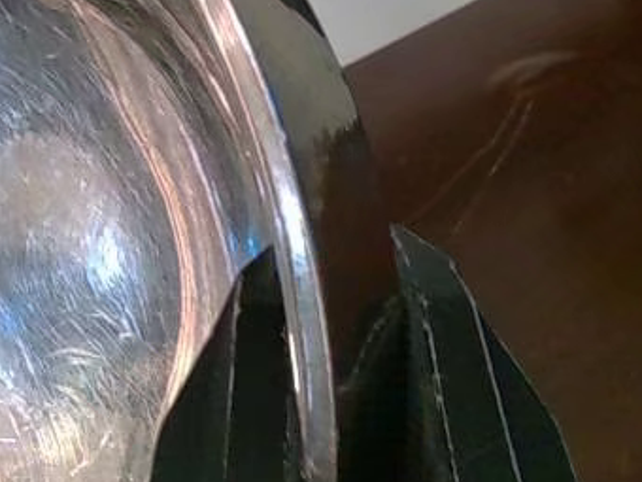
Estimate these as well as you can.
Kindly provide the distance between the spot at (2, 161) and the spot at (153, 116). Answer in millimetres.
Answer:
34
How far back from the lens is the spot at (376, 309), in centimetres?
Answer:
7.8
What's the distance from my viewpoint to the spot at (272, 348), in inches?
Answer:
3.0
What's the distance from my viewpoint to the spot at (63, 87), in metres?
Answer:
0.125
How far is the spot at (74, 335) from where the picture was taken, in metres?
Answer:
0.129
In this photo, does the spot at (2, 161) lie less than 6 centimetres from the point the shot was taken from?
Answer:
Nope
